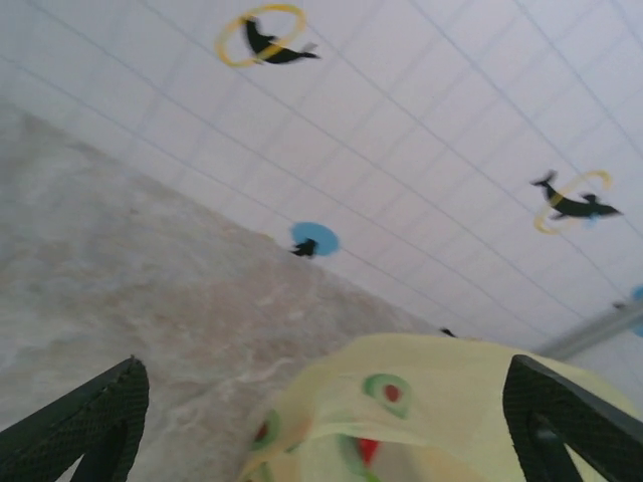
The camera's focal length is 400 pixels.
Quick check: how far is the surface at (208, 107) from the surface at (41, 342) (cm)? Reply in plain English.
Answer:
Best guess: 32.4 cm.
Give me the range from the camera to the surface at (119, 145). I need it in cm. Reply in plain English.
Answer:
About 52.9 cm.
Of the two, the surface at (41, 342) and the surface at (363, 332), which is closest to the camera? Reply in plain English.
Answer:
the surface at (41, 342)
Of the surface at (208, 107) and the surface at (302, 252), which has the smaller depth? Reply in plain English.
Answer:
Going with the surface at (208, 107).
